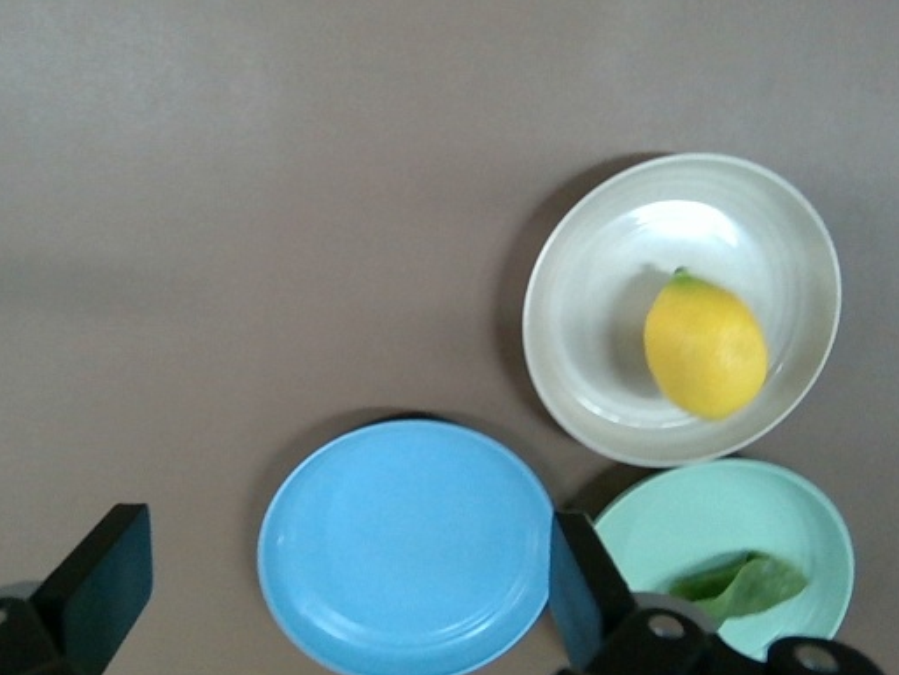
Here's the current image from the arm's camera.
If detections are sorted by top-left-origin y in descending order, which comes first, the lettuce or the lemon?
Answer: the lettuce
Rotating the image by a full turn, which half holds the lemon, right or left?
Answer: right
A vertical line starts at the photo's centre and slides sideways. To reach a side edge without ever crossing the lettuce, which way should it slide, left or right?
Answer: left
